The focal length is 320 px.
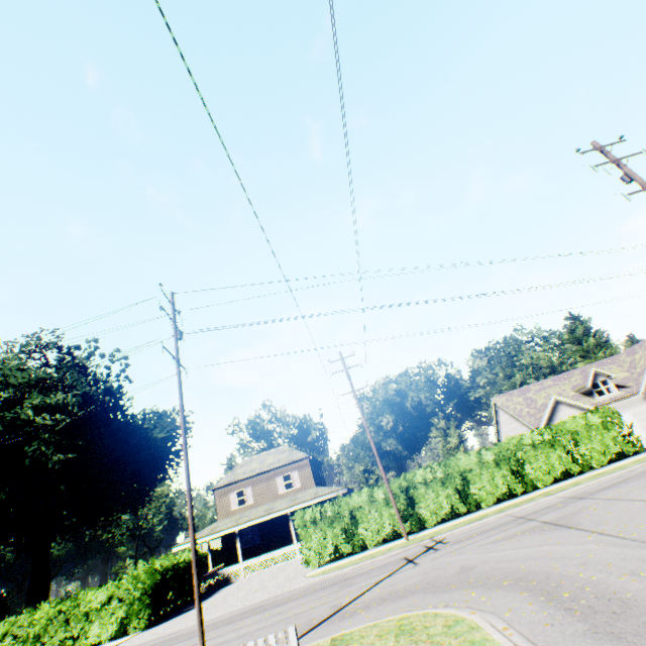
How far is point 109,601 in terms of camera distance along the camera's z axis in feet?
63.9

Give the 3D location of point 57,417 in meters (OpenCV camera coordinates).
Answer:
(-33.12, 11.75, 40.22)

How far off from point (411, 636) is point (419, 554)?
8523 millimetres

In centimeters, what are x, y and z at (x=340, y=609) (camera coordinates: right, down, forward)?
(58, 945, 1066)

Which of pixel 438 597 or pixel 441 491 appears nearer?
pixel 438 597

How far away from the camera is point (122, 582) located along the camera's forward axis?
801 inches

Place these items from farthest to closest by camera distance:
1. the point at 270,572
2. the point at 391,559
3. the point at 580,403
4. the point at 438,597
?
the point at 580,403 > the point at 270,572 > the point at 391,559 > the point at 438,597

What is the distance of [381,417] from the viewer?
6500 centimetres

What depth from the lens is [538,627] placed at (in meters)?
5.87

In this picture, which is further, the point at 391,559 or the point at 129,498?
the point at 129,498

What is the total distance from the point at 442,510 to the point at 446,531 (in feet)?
10.6

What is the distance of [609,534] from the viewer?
29.5 ft

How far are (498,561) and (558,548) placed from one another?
175 cm

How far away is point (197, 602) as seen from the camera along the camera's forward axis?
8.30m

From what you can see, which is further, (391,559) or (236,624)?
(391,559)

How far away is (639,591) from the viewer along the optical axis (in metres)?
5.86

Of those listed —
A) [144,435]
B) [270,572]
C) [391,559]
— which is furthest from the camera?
[144,435]

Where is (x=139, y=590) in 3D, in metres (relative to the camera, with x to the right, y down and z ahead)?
(-11.10, 16.24, 19.58)

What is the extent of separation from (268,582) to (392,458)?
167 feet

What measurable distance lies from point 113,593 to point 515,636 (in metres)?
23.9

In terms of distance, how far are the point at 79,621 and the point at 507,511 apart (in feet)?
82.8

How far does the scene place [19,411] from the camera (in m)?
38.5

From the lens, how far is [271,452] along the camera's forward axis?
36625 mm
